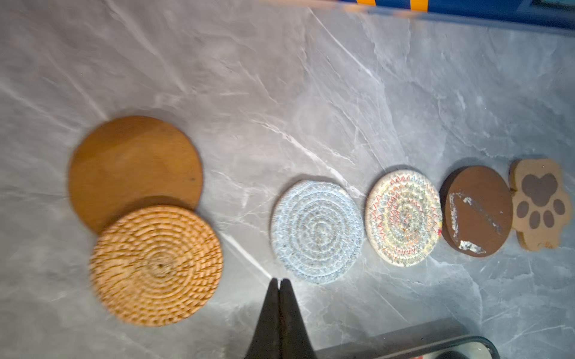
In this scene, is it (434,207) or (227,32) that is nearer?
(227,32)

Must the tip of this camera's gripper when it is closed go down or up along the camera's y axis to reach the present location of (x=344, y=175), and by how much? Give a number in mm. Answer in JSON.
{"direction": "up", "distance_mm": 51}

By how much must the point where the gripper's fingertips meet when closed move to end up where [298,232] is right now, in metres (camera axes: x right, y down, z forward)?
(0.020, 0.006, 0.119)

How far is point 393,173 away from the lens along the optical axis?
23.9cm

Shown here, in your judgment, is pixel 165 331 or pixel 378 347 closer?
pixel 165 331

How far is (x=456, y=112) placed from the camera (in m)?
0.267

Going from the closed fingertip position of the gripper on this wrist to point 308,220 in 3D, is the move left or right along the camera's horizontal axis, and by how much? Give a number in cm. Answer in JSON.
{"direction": "right", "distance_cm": 3.1}

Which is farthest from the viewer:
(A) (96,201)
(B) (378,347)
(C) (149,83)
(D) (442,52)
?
(D) (442,52)

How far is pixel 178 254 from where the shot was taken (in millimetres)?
187

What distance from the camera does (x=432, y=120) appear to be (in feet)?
0.852

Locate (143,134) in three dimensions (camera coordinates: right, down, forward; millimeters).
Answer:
(-126, -36, 187)

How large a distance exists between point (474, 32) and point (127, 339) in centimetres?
53.4

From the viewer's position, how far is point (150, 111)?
19.8 centimetres

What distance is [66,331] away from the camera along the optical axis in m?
0.178

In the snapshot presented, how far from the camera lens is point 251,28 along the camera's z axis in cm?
21.8

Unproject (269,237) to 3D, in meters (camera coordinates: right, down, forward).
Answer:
(-0.011, 0.061, 0.214)

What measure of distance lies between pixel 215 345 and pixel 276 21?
327 millimetres

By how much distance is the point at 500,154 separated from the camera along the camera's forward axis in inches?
11.03

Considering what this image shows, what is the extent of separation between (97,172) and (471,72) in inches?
17.81

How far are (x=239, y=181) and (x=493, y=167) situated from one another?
0.344 m

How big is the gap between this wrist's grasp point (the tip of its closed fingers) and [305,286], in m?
0.145

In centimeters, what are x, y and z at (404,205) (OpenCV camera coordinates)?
(14.8, 3.4, 24.0)

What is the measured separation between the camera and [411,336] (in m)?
0.245

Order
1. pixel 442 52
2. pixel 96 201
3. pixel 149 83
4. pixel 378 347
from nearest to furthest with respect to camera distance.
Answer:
pixel 96 201, pixel 149 83, pixel 378 347, pixel 442 52

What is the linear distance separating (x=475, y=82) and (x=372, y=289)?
29.4 centimetres

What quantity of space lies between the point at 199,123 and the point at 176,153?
0.122ft
